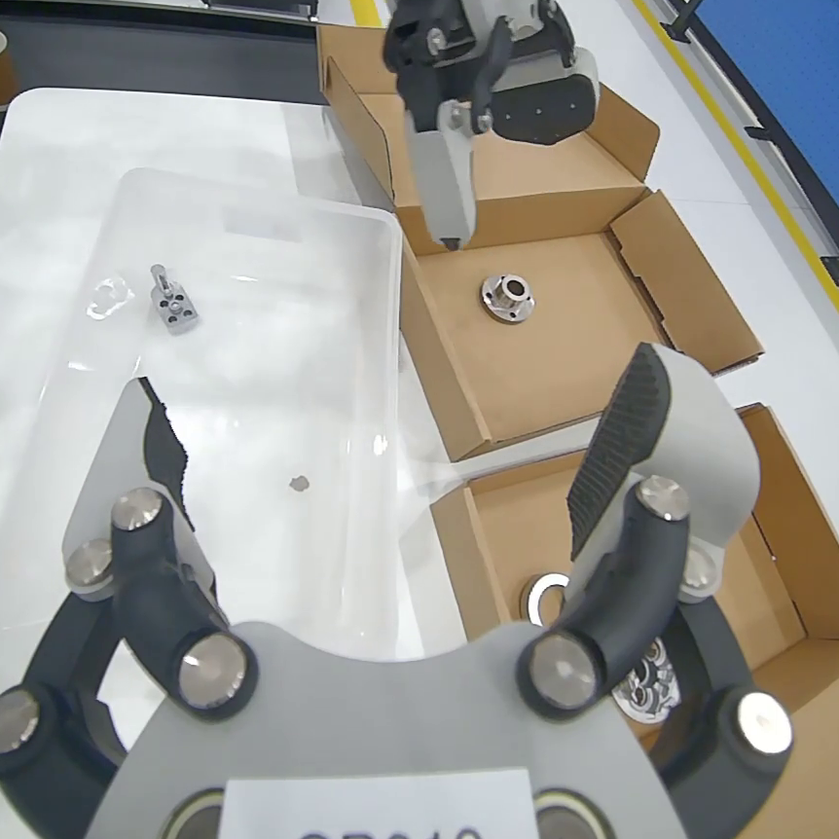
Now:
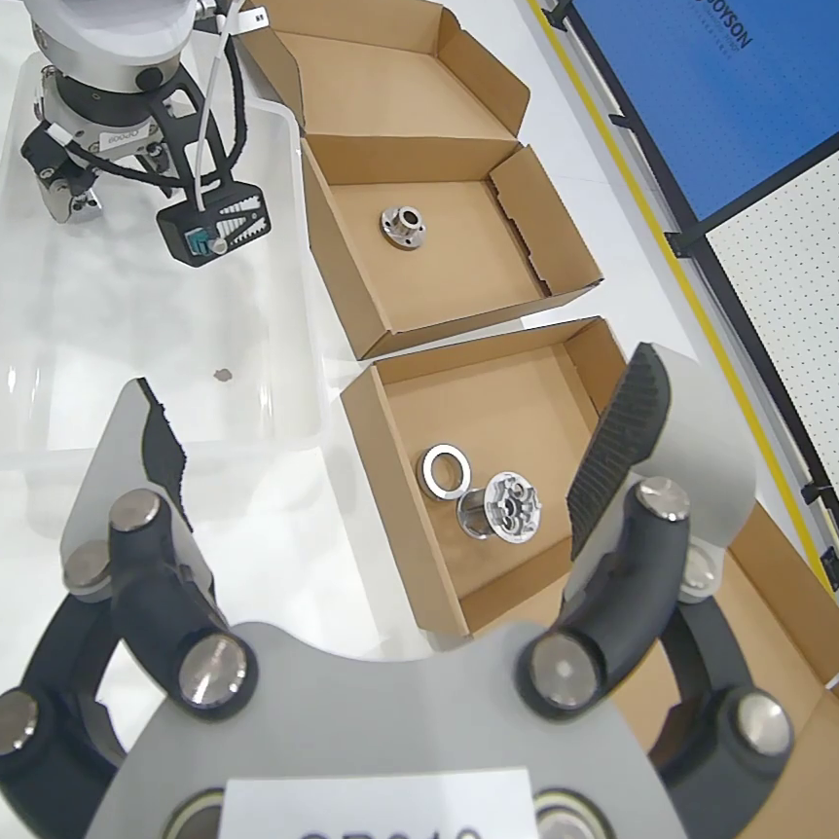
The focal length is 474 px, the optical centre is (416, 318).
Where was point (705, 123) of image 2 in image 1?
out of view
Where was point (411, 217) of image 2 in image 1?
[516, 287]
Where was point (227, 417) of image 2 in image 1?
[301, 529]
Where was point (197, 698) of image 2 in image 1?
on the gripper
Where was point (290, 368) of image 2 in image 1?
[374, 479]
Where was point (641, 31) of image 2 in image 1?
[777, 34]
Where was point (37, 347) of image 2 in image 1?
hidden
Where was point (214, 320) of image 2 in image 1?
[295, 423]
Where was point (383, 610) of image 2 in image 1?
hidden
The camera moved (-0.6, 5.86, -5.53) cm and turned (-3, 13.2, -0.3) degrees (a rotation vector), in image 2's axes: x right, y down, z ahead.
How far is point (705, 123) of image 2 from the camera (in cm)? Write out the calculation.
Match in image 1: out of view, so can't triangulate
Depth by eye ≈ 157.1 cm
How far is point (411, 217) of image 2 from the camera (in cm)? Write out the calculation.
Match in image 1: (516, 287)
Lens distortion: small
Corrected for the turn = (516, 287) rotated by (3, -13.2, 0.3) degrees = (406, 263)
Shift in y = 263 - 217 = 46 px
Pixels from centre = 263 - 318 = -55 px
Depth = (focal length × move down - pixels from centre × move ahead) / shift = (474 × 5.86 - (-55) × (-5.53)) / 46 = (2777.64 - 304.15) / 46 = 2473.49 / 46 = 53.8 cm
